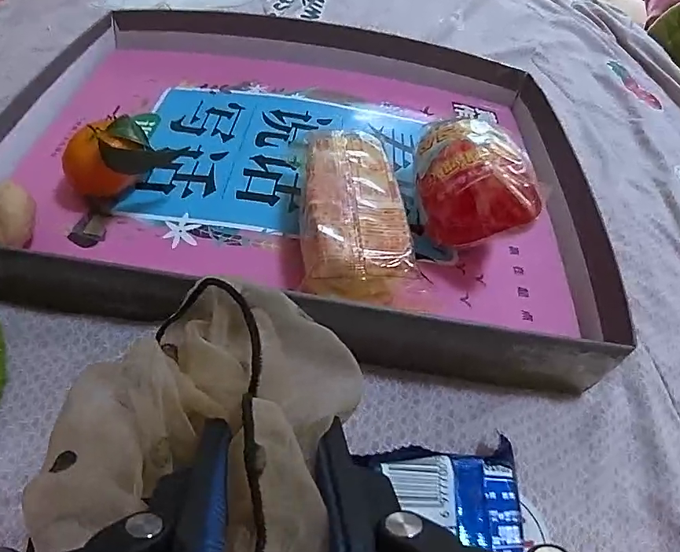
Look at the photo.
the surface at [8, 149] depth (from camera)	201 mm
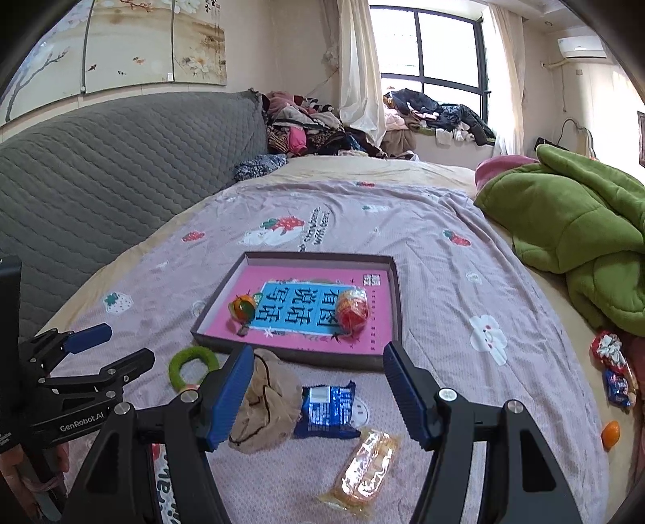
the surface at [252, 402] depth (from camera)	242 mm
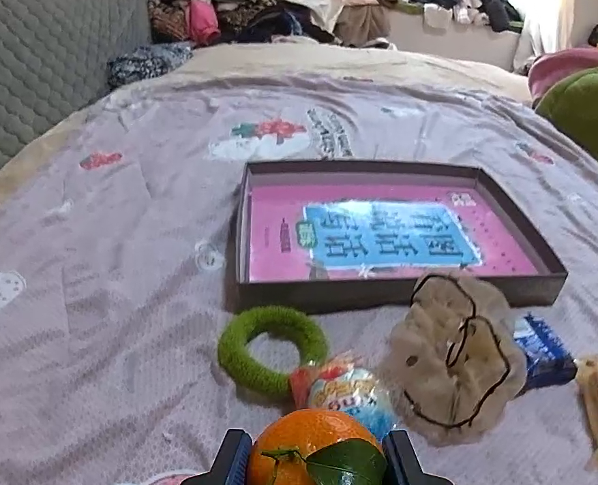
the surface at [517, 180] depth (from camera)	558 mm
